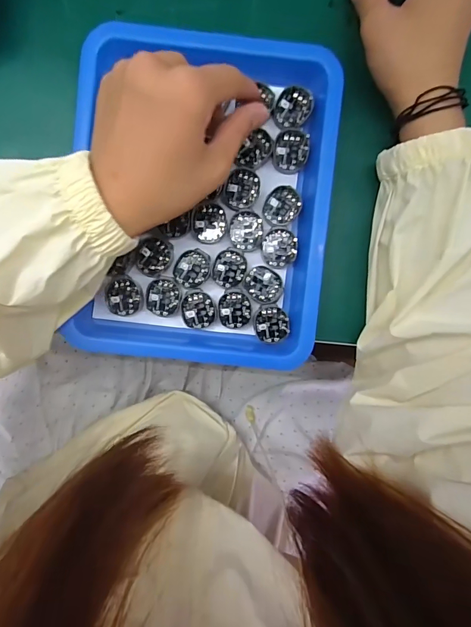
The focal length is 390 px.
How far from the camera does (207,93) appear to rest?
19.3 centimetres

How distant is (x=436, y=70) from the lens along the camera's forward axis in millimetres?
235

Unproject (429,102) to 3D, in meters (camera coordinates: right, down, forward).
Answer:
(0.119, -0.130, 0.238)

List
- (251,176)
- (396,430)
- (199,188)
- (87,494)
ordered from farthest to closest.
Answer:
(251,176), (396,430), (199,188), (87,494)

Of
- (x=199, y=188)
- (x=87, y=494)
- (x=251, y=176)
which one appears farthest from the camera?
(x=251, y=176)

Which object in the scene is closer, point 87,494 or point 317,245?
point 87,494

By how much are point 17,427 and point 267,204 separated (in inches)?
13.56

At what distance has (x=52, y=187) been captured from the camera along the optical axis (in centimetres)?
20.3

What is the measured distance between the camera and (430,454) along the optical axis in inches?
10.03

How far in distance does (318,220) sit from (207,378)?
0.952 feet

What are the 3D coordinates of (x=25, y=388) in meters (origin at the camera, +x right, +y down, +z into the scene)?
(-0.222, 0.079, 0.410)

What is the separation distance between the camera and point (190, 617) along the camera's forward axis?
0.219 meters

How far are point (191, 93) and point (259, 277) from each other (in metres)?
0.130

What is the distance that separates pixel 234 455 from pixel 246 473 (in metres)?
0.022

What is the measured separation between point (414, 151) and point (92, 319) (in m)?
0.245

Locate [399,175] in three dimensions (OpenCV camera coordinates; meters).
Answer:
(0.107, -0.090, 0.251)

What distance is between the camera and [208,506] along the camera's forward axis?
0.261m

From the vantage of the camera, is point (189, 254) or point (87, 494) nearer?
point (87, 494)

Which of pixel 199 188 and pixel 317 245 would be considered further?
pixel 317 245

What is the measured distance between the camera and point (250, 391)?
0.482 m

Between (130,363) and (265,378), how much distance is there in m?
0.168

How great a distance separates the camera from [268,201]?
0.278 m

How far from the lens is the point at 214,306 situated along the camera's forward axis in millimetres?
282
